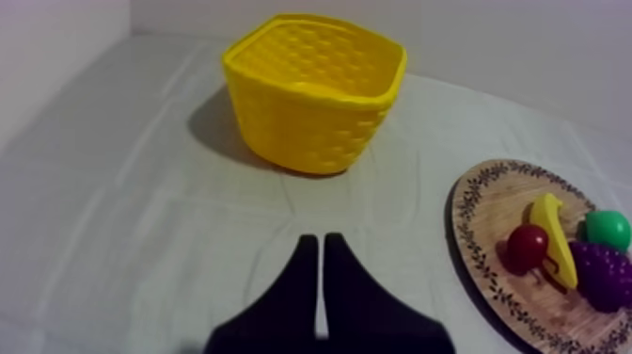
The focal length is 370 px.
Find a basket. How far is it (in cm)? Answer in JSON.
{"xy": [310, 127], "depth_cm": 36.5}
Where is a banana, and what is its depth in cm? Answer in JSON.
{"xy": [555, 250], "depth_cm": 34.8}
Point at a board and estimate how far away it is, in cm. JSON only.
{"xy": [460, 235], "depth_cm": 37.3}
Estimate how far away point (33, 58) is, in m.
0.397
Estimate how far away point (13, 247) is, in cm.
27.7
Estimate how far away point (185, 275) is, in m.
0.301
